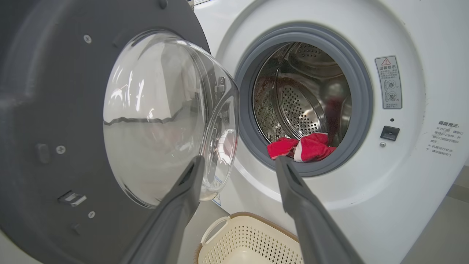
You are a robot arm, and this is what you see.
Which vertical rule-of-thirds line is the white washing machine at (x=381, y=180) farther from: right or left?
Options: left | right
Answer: left
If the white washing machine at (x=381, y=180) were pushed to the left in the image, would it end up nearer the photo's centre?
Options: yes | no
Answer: yes
